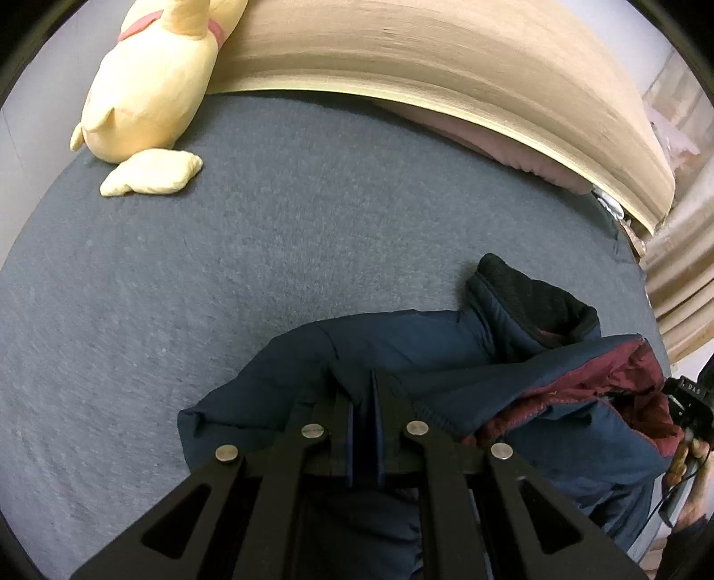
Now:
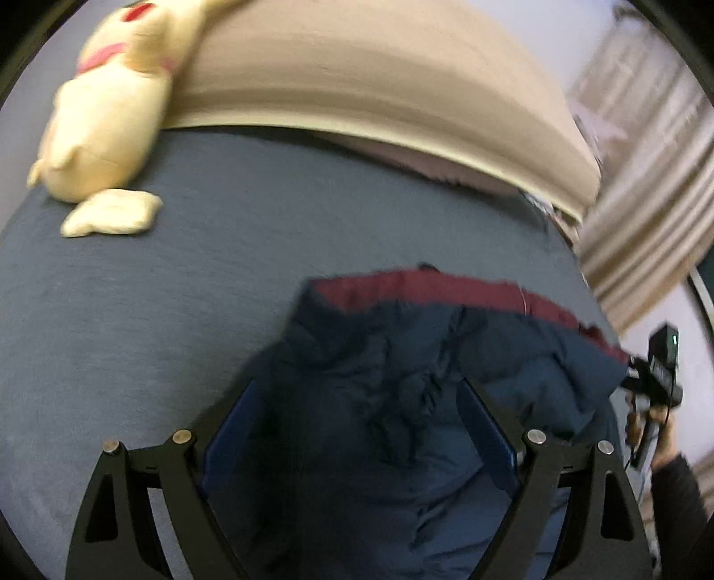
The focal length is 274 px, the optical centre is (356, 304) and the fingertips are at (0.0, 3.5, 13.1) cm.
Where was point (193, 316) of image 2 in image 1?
[220, 285]
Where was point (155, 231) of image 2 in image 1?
[192, 192]
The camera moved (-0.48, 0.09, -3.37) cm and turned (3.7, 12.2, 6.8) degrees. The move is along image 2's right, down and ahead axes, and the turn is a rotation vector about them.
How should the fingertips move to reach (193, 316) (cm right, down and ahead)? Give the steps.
Match in image 1: (220, 285)
Lens distortion: too large to triangulate
Depth ≈ 18.6 cm
Right of the camera ≈ -12.7 cm
Down from the camera ≈ 1.0 cm
From the fingertips = (right, down, depth) - fingertips = (-12.7, 1.0, 18.6) - (0.0, 3.5, 13.1) = (-12.7, -2.5, 5.5) cm
Is that point where the fingertips would close? no
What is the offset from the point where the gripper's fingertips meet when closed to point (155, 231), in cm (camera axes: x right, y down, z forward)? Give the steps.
Match in image 1: (192, 192)
Lens distortion: too large to triangulate
Depth ≈ 20.6 cm
Right of the camera ≈ -19.6 cm
Down from the camera ≈ -7.1 cm
From the fingertips = (right, down, depth) - fingertips = (-19.6, -7.1, 20.6) - (0.0, 3.5, 13.1) = (-19.6, -10.6, 7.5) cm
Is that point where the fingertips would close? no
